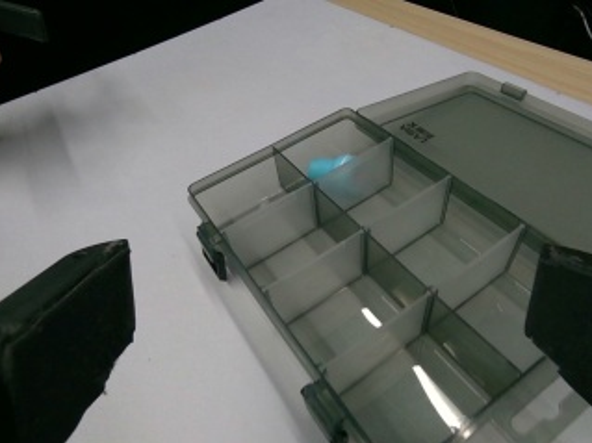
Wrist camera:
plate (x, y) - Not in frame
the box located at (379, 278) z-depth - 22.9 centimeters
